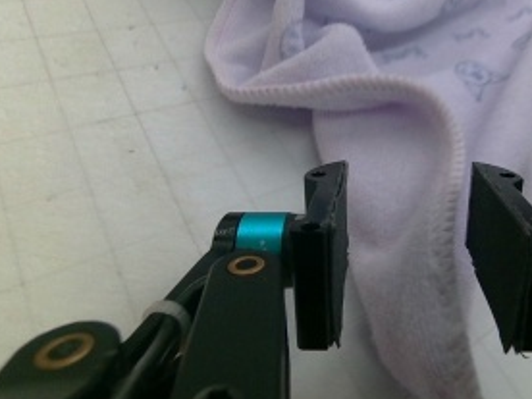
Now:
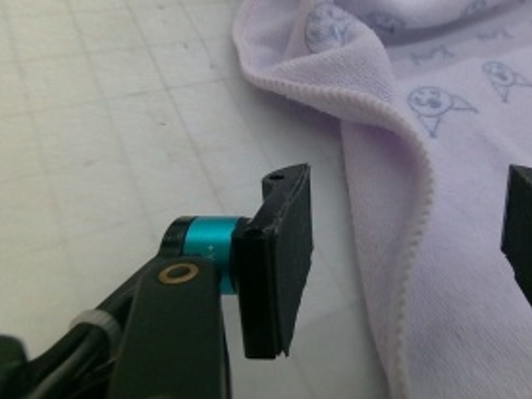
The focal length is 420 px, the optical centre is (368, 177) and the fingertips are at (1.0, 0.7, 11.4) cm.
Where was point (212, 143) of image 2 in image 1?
[184, 169]
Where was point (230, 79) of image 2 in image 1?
[202, 101]
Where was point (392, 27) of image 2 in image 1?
[369, 33]
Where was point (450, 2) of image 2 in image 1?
[426, 0]
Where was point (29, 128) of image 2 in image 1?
out of view
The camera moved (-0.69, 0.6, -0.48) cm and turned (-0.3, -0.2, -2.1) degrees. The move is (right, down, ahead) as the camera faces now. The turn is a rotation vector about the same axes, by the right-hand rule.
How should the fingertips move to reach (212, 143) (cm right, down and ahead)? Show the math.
Same point in image 1: (184, 169)
Lens distortion: small
Without the rotation = (184, 169) rotated by (0.3, 0.2, 2.1) degrees = (186, 160)
Disparity in x = 186 - 212 = -26 px
Pixels from centre = 186 - 368 = -182 px
Depth = (focal length × move right - pixels from centre × move ahead) / disparity = (420 × (-0.69) - (-182) × (-0.48)) / (-26) = (-289.8 - 87.36) / (-26) = -377.16 / (-26) = 14.5 cm
Right of the camera = (x - centre x) × depth / focal length = (212 - 368) × 14.5 / 420 = -5.4 cm
Down from the camera = (y - centre y) × depth / focal length = (143 - 177) × 14.5 / 420 = -1.2 cm
Offset = (right, down, depth) - fingertips = (-5.4, -1.2, 14.5) - (1.0, 0.7, 11.4) = (-6.4, -1.9, 3.1) cm
Between the fingers? no
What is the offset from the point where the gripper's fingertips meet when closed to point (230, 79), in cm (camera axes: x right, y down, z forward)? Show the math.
Same point in image 1: (202, 101)
Lens distortion: small
Without the rotation = (202, 101) rotated by (0.3, 0.2, 2.1) degrees = (206, 93)
Disparity in x = 206 - 230 = -24 px
Pixels from centre = 206 - 368 = -162 px
Depth = (focal length × move right - pixels from centre × move ahead) / disparity = (420 × (-0.69) - (-162) × (-0.48)) / (-24) = (-289.8 - 77.76) / (-24) = -367.56 / (-24) = 15.3 cm
Right of the camera = (x - centre x) × depth / focal length = (230 - 368) × 15.3 / 420 = -5.0 cm
Down from the camera = (y - centre y) × depth / focal length = (79 - 177) × 15.3 / 420 = -3.6 cm
Offset = (right, down, depth) - fingertips = (-5.0, -3.6, 15.3) - (1.0, 0.7, 11.4) = (-6.0, -4.3, 3.9) cm
Between the fingers? no
